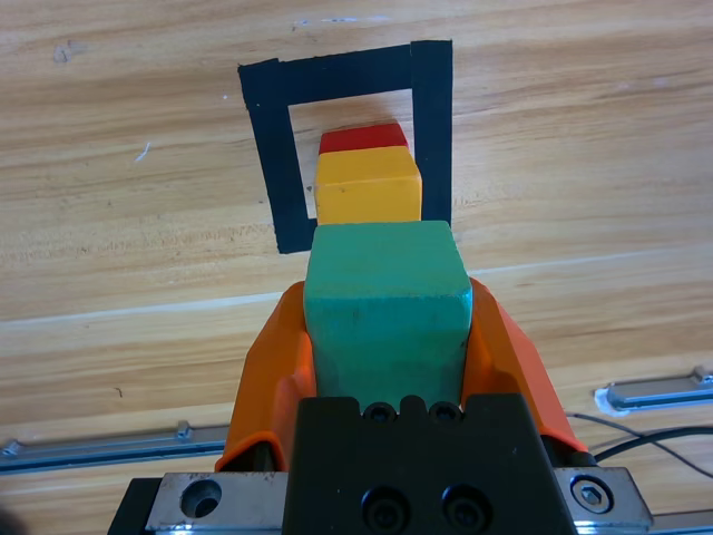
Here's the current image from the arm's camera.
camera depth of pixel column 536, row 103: 8.7 inches.
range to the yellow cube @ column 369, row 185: 6.2 inches.
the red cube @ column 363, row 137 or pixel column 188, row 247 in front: The red cube @ column 363, row 137.
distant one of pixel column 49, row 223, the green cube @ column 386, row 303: Pixel column 49, row 223.
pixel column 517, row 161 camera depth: 9.3 inches.
